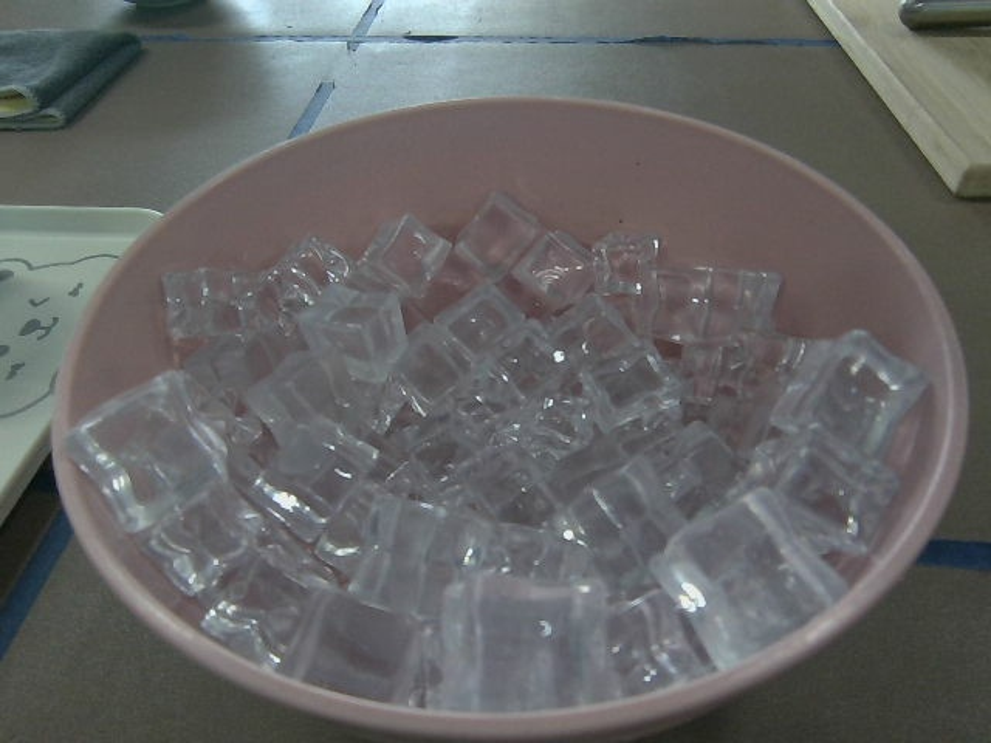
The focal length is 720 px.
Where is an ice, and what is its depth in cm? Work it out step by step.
Location: (745, 579)
Opposite edges: (686, 615), (798, 538)
Apparent size = √((798 - 686)² + (615 - 538)²) = 136 px
True size ≈ 2.5 cm
Depth = focal length × true size / apparent size = 720 × 2.5 / 136 = 13.2 cm
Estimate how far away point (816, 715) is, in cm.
19.2
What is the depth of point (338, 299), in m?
0.214
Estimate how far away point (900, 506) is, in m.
0.141
